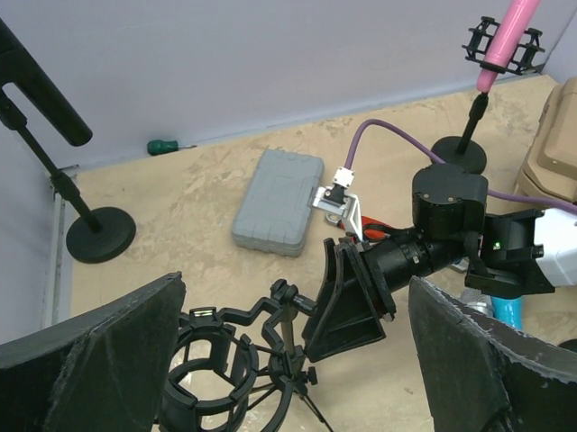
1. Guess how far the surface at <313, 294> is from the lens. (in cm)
Around 59.5 centimeters.
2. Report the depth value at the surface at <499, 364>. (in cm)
Approximately 7.3 centimeters.
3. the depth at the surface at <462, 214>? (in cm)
I'd say 35.0 centimeters.
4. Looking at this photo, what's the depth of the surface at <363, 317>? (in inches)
It's 14.5 inches away.
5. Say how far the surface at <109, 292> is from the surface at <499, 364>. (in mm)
About 638 millimeters, straight-line.
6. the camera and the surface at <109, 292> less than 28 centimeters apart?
nope
